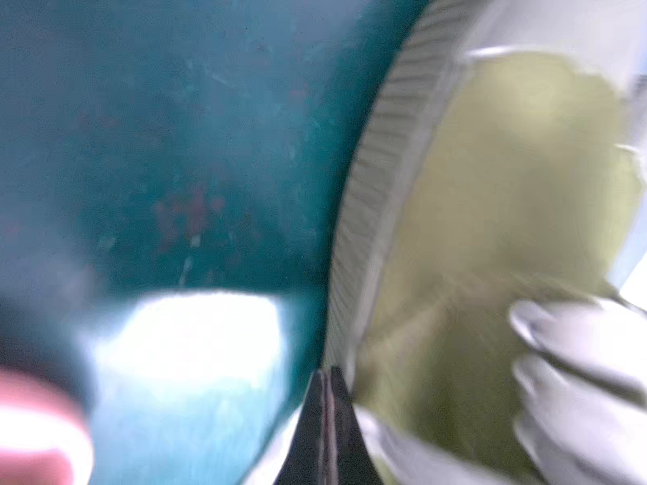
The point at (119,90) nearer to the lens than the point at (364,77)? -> yes
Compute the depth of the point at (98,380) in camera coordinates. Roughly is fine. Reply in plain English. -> The depth is 8 centimetres.
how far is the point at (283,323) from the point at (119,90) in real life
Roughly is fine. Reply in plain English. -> Around 9 centimetres, point to point.
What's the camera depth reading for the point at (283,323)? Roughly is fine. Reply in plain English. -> Maybe 11 centimetres.
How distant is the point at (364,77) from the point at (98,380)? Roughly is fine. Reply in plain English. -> Roughly 12 centimetres.
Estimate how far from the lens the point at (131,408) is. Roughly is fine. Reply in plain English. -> Somewhere near 9 centimetres.
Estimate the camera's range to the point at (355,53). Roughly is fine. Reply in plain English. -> Somewhere near 8 centimetres.
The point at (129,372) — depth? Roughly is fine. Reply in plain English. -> Depth: 9 centimetres.
